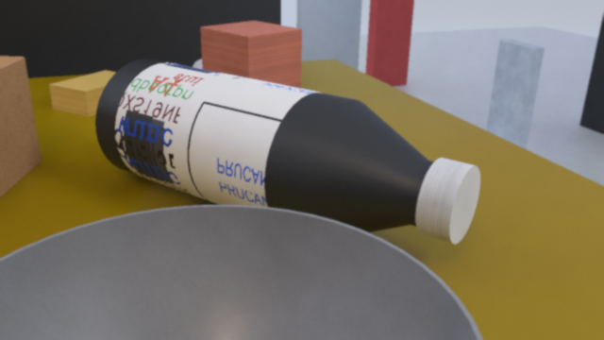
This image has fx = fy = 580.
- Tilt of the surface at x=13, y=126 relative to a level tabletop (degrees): 90
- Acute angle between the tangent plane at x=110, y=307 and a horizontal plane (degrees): 60
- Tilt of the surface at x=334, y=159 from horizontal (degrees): 60
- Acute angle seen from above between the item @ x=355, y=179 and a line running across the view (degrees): 35
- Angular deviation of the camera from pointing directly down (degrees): 68
